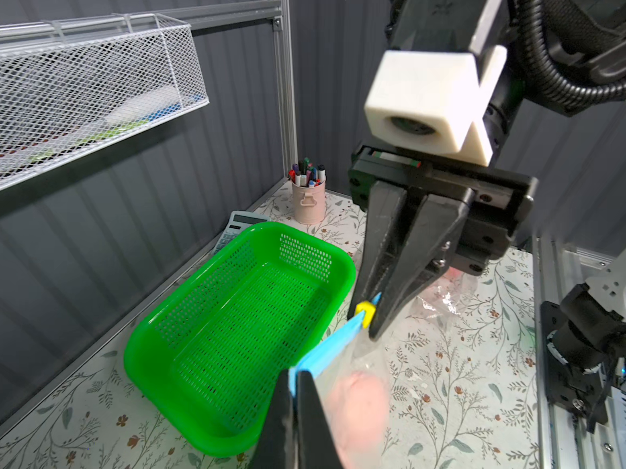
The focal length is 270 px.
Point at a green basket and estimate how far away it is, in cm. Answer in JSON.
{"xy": [238, 324], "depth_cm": 53.9}
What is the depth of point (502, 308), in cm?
54.9
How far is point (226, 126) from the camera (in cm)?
67.8
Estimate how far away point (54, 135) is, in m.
0.31
